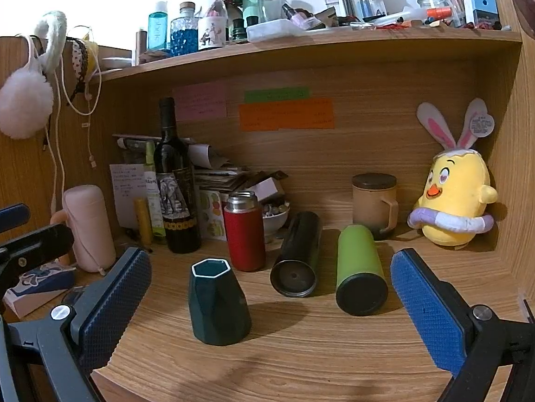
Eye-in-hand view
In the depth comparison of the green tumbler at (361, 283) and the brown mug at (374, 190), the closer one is the green tumbler.
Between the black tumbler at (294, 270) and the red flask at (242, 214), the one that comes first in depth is the black tumbler.
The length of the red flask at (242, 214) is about 5 inches.
